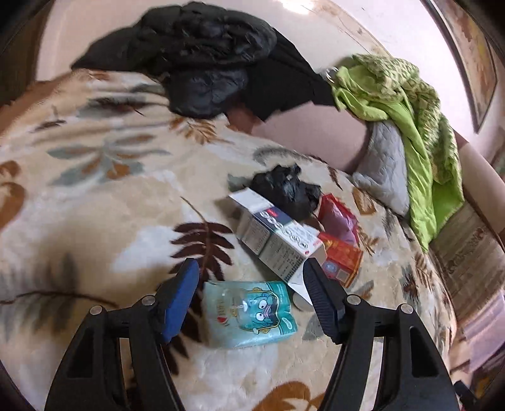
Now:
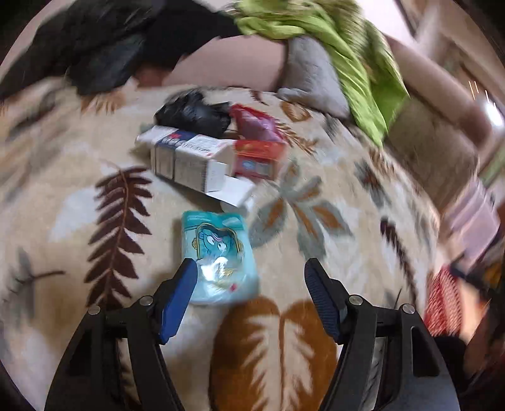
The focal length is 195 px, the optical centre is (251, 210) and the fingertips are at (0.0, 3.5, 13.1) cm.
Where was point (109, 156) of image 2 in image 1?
[193, 198]
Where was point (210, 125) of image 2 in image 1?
[301, 208]
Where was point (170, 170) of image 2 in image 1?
[259, 247]
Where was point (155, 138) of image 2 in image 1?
[251, 206]
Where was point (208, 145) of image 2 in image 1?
[305, 240]
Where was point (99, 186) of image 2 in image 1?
[178, 231]
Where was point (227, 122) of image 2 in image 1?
[314, 208]
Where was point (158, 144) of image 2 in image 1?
[254, 217]
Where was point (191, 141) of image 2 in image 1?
[289, 228]
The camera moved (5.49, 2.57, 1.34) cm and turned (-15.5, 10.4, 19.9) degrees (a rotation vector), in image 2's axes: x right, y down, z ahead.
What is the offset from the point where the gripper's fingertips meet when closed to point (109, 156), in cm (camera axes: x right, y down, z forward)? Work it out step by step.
Same point in image 1: (193, 198)
Lens distortion: too large to triangulate
Estimated depth ≈ 17.6 cm
Right of the camera ≈ -16.6 cm
Down from the camera ≈ -6.3 cm
Offset = (right, down, depth) - fingertips = (-16.6, -6.3, 17.6) - (0.0, 3.5, 13.1) = (-16.6, -9.8, 4.5) cm
Between the fingers? no
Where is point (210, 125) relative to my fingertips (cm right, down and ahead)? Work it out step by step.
Same point in image 1: (301, 208)
Lens distortion: too large to triangulate
Estimated depth ≈ 22.1 cm
Right of the camera ≈ -5.1 cm
Down from the camera ≈ -10.4 cm
Offset = (right, down, depth) - fingertips = (-5.1, -10.4, 22.1) - (0.0, 3.5, 13.1) = (-5.1, -13.9, 9.0) cm
Between the fingers? no
